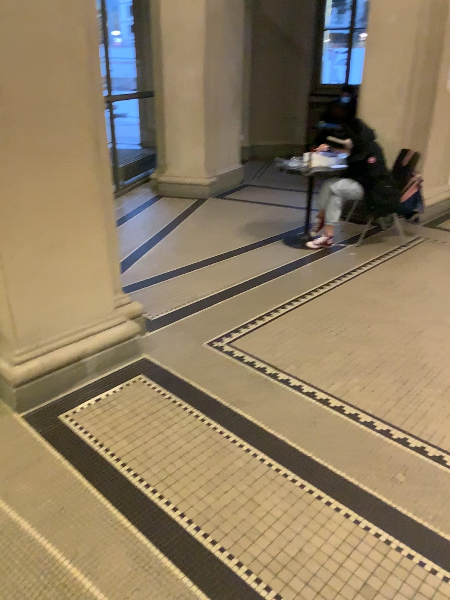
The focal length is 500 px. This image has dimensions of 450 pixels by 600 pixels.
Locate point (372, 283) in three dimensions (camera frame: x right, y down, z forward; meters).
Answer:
(1.13, -0.07, 3.77)

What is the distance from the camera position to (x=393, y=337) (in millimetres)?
3018

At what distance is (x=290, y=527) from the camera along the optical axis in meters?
1.75

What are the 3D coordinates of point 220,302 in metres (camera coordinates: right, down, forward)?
(-0.03, 0.06, 3.45)

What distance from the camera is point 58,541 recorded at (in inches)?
66.5

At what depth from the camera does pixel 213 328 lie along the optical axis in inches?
122

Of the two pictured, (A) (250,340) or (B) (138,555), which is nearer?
(B) (138,555)

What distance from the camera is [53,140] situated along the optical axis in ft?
7.07

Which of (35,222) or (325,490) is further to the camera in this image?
(35,222)

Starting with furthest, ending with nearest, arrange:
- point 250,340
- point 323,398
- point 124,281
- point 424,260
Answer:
point 424,260, point 124,281, point 250,340, point 323,398

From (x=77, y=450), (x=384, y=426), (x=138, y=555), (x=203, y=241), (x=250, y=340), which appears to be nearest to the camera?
(x=138, y=555)

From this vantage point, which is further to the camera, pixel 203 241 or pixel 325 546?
pixel 203 241

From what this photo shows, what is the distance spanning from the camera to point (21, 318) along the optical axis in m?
2.29

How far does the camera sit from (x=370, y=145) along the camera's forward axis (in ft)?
13.9

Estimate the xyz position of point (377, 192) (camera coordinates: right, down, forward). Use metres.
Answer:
(1.35, -0.89, 4.37)

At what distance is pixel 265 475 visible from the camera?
6.48 feet

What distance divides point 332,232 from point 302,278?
3.49 ft

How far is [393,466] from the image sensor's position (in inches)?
79.7

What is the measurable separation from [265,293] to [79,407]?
5.51 ft

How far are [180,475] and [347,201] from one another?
312 centimetres

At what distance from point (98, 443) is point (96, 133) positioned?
1403 mm

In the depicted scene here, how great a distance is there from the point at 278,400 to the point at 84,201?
1.34 m

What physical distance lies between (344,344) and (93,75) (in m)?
1.95
